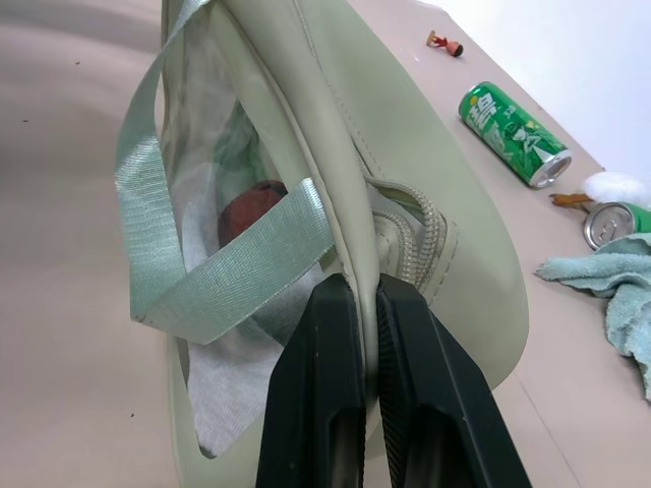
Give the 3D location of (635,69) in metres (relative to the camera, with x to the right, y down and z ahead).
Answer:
(0.428, -0.237, 0.548)

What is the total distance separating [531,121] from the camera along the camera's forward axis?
0.458 m

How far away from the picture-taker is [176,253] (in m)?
0.150

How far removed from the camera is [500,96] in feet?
1.582

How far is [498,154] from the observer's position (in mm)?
483

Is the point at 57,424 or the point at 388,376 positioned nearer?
the point at 388,376

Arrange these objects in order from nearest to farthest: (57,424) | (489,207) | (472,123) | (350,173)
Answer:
(350,173) → (489,207) → (57,424) → (472,123)

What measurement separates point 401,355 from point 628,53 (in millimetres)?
697

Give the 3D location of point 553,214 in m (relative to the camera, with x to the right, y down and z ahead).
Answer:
(0.258, -0.032, 0.448)

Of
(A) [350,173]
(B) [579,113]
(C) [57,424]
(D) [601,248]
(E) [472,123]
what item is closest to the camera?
(A) [350,173]

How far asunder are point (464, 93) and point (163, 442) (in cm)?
59.4

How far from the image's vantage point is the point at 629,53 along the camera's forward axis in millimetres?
555

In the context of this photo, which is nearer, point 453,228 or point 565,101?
point 453,228

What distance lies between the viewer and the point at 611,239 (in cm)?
40.4

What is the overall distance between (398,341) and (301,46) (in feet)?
0.255

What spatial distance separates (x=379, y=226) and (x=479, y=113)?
1.474 ft

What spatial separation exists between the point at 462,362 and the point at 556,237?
1.365ft

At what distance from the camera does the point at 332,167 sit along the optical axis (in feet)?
0.309

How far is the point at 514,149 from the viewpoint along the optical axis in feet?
1.513

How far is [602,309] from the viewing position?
365 mm

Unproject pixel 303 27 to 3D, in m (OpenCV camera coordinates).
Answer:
(-0.005, -0.060, 0.112)

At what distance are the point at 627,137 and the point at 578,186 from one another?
131mm

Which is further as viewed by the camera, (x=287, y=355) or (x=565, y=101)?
(x=565, y=101)
